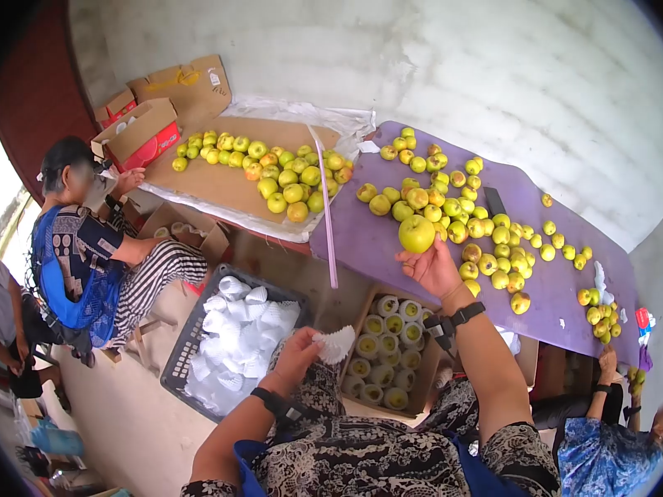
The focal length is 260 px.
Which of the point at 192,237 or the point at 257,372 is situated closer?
the point at 257,372

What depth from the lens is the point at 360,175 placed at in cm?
90.6

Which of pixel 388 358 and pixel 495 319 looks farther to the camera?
pixel 388 358

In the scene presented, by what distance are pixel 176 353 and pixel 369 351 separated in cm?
63.2

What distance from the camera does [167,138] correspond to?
3.305 feet

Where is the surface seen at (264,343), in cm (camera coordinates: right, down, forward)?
(-21.0, 28.9, 72.7)

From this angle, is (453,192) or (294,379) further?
(453,192)

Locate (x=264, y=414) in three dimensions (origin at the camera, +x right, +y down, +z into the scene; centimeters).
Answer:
(-11.8, 28.5, 36.1)

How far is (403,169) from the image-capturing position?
93.0 cm

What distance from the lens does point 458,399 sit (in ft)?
1.601

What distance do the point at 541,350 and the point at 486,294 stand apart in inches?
25.69

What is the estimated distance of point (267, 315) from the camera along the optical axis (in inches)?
30.40

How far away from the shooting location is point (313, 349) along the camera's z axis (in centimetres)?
45.2

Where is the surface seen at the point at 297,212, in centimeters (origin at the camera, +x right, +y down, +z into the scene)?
(-9.8, -10.4, 73.3)

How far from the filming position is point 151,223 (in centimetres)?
101.1

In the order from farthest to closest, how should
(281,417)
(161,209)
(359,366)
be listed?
1. (161,209)
2. (359,366)
3. (281,417)

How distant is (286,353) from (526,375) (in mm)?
916

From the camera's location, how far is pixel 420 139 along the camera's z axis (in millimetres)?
999

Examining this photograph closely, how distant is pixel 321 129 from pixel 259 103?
50.6cm

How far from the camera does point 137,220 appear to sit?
1.132m

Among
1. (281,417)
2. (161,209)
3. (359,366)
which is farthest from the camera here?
(161,209)

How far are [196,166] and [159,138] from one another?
0.347m

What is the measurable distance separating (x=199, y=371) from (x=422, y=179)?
41.24 inches
